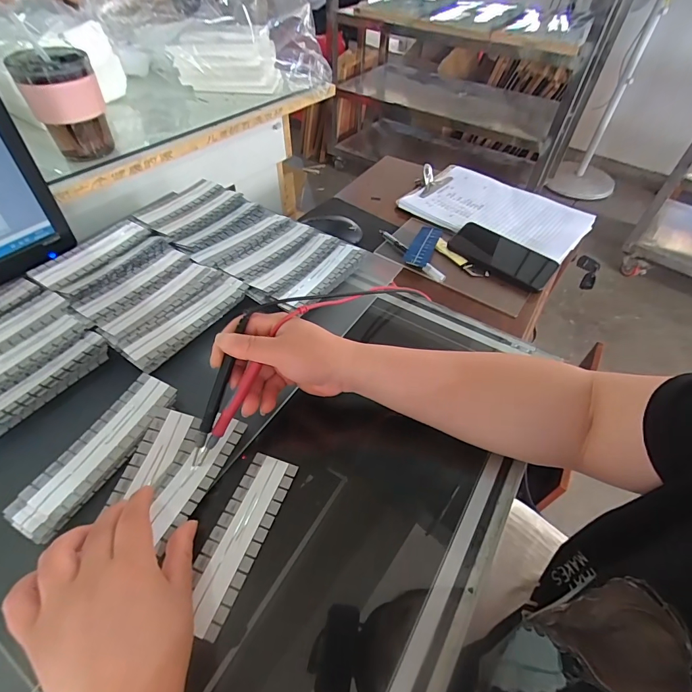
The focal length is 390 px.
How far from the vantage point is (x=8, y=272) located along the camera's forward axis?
1.507 feet

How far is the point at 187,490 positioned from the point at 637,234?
226.1 centimetres

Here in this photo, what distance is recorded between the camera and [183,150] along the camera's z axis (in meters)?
0.587

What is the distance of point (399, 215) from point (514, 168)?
213.2cm

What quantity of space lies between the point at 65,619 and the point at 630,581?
304 mm

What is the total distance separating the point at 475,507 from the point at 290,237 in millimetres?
378

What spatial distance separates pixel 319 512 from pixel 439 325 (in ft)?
2.324

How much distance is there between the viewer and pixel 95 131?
524 mm

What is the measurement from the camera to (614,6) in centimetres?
179.1

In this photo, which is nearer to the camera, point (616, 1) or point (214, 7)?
point (214, 7)

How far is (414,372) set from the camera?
12.65 inches

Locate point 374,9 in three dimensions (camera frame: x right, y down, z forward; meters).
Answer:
(0.126, -1.482, 1.726)

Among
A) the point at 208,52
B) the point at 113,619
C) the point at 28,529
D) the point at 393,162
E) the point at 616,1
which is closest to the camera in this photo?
the point at 113,619

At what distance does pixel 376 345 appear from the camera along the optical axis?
336 mm

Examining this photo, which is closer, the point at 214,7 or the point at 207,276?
the point at 207,276

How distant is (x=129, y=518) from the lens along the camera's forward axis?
0.814 ft

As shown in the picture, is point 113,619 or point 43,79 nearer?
point 113,619

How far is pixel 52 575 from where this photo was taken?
0.714ft

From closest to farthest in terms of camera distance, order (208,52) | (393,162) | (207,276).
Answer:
1. (207,276)
2. (208,52)
3. (393,162)

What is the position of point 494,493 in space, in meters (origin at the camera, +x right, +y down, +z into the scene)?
(0.121, 0.121, 0.320)

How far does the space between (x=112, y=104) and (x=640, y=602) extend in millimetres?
899

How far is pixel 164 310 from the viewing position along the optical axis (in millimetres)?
417

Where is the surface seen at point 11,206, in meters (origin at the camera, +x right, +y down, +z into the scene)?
(-0.357, -0.148, 0.418)
